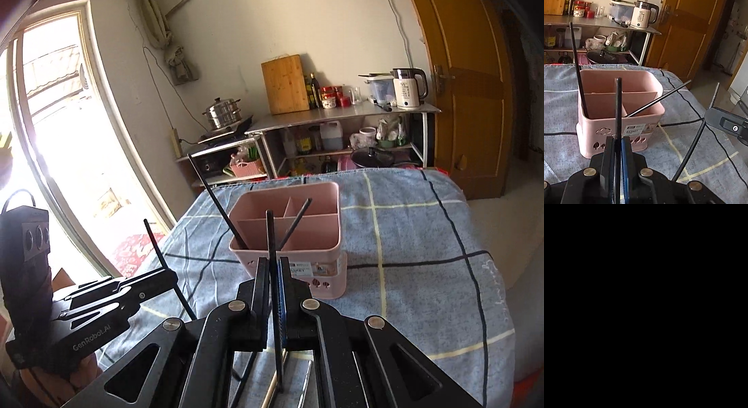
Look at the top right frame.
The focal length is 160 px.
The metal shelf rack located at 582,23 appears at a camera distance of 1020mm.
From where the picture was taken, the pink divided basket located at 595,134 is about 245mm away.
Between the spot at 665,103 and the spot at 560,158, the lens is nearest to the spot at 560,158.
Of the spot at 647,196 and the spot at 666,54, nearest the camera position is the spot at 647,196.
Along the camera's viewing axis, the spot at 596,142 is 264mm out.
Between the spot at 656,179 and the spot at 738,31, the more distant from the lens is the spot at 738,31.
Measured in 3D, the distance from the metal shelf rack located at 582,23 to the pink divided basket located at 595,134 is 1081mm.
